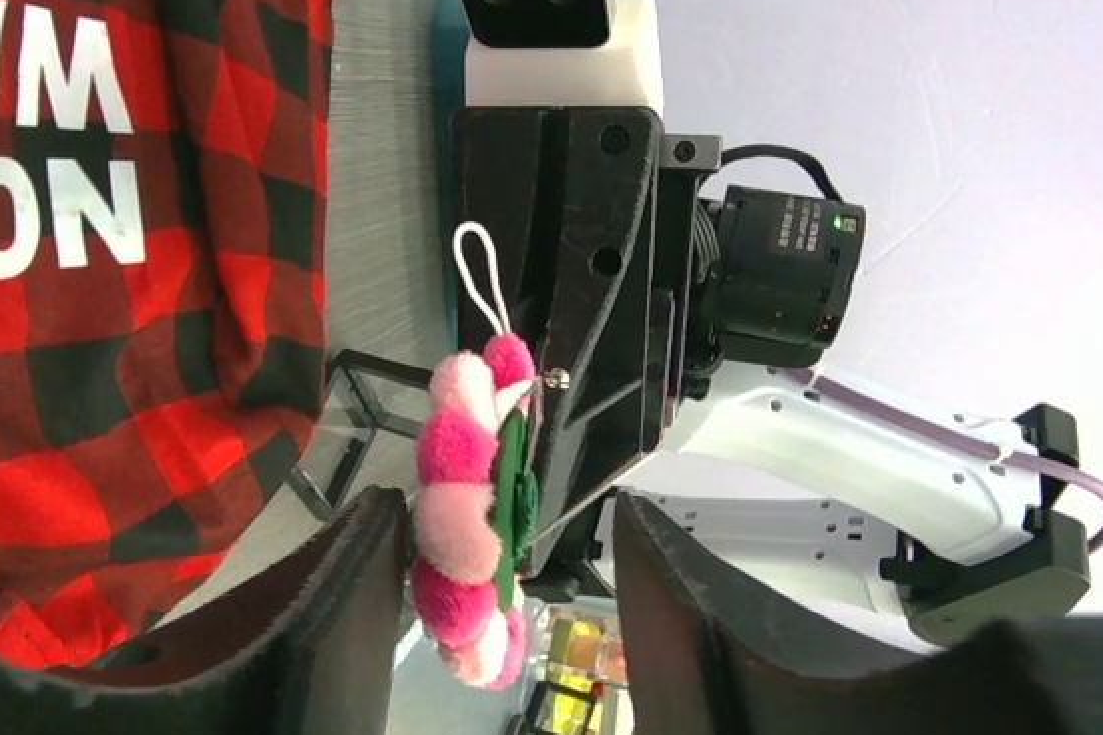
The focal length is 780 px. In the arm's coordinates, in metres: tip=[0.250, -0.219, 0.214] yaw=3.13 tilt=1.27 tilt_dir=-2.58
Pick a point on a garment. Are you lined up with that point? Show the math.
Garment: at (108, 86)
Going straight down, the gripper lands at: (506, 496)
Offset right in the picture ≈ 0.104 m (measured parallel to the ground, though from here the point appears left of the landing spot)
Offset up in the picture ≈ 0.080 m
Picture right, in the arm's axes = (cos(yaw), sin(yaw)) = (cos(3.13), sin(3.13)) = (-1.000, 0.012)
Picture up, in the arm's axes = (-sin(yaw), cos(yaw)) = (-0.012, -1.000)
Move = offset right × picture right + offset up × picture up = 0.104 × (-1.000, 0.012) + 0.080 × (-0.012, -1.000) = (-0.105, -0.079) m
Target = tip + move = (0.250, -0.219) + (-0.105, -0.079) = (0.145, -0.298) m
Length of the move = √((-0.105)² + (-0.079)²) = 0.131 m
Lined up (within 0.02 m)? 0.131 ≥ 0.02, so no
